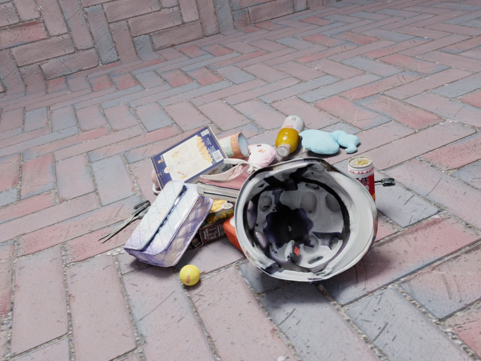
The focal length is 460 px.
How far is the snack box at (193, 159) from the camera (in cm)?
117.6
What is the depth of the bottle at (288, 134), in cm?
135.1
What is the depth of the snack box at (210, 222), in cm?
106.1
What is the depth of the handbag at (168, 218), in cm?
100.3
